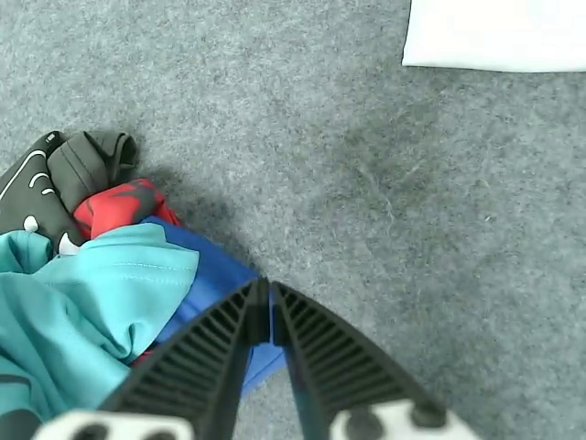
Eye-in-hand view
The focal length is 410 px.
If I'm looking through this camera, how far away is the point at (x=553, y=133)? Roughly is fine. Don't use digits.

Twenty-six centimetres

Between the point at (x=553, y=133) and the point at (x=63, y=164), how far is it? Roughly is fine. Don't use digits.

Thirty-one centimetres

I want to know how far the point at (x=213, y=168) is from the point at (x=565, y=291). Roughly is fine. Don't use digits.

Twenty-four centimetres

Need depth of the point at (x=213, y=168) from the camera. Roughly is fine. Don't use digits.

Thirty centimetres

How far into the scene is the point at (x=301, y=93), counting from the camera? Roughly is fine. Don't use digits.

Twenty-nine centimetres

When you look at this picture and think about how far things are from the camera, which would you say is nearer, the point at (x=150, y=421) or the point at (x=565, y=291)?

The point at (x=150, y=421)

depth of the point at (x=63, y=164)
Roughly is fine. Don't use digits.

Twenty-six centimetres

